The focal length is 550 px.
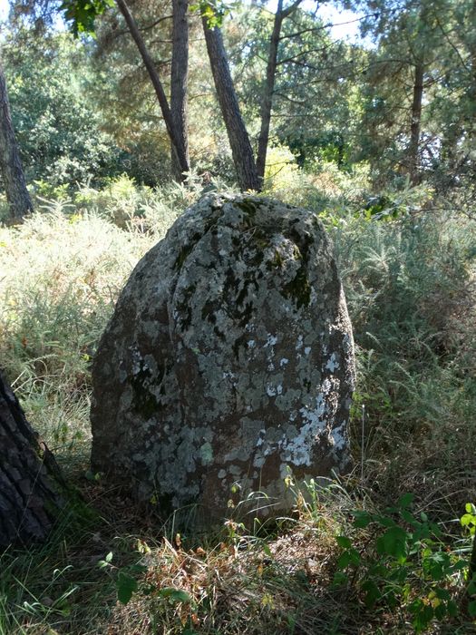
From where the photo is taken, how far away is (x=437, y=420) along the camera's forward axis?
300cm

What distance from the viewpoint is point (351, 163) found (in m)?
12.1

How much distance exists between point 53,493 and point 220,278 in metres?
1.19

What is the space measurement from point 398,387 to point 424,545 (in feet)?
4.53

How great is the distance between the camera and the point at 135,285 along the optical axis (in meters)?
2.76

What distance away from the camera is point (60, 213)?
6730 millimetres

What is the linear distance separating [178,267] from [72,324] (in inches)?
84.9

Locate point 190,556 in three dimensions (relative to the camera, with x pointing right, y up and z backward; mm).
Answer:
(-195, -987, -2270)

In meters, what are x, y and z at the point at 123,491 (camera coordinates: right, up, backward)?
(-0.56, -0.85, -2.68)

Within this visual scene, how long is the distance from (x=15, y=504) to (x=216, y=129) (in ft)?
50.8

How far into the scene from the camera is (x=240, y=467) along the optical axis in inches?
98.1

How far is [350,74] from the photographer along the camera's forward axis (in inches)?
443

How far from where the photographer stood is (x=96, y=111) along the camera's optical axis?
1547cm

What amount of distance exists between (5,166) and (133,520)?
8501 millimetres

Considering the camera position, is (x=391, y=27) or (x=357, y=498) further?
(x=391, y=27)

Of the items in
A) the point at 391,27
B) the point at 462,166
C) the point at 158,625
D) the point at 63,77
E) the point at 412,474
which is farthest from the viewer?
the point at 63,77

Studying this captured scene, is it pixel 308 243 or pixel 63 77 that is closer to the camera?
pixel 308 243

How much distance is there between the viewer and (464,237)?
490 centimetres

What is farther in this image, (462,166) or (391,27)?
(391,27)

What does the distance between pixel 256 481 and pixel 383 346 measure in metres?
1.72

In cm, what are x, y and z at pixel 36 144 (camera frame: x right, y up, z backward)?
(-814, 698, -2220)

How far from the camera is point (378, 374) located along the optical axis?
3.67 metres

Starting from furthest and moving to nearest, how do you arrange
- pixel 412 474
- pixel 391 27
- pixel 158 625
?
pixel 391 27 → pixel 412 474 → pixel 158 625
